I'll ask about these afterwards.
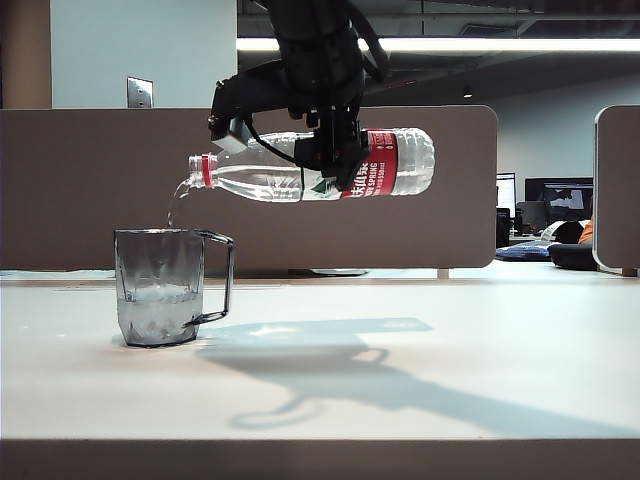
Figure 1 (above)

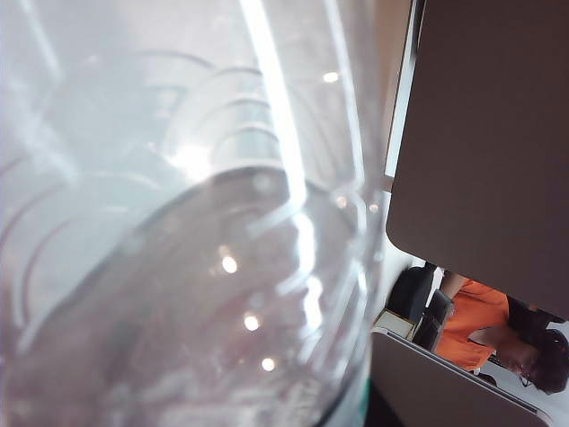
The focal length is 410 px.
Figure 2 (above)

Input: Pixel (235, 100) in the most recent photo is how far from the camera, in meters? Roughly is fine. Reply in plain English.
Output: I'd say 0.28 metres.
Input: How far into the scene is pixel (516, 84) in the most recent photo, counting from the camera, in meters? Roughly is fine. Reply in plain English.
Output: Estimated at 0.43 metres.
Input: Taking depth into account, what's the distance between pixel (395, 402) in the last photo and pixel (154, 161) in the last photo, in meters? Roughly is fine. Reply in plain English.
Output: Roughly 0.75 metres.
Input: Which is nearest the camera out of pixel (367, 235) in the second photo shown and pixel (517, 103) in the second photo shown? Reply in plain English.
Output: Pixel (517, 103) in the second photo shown is closest.
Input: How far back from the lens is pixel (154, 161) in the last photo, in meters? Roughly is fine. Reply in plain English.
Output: It's 0.24 metres away.
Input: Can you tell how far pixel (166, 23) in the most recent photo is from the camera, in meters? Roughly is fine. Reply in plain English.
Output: I'd say 0.23 metres.
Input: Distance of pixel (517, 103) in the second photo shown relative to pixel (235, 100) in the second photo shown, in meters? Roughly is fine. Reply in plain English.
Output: Around 0.33 metres.
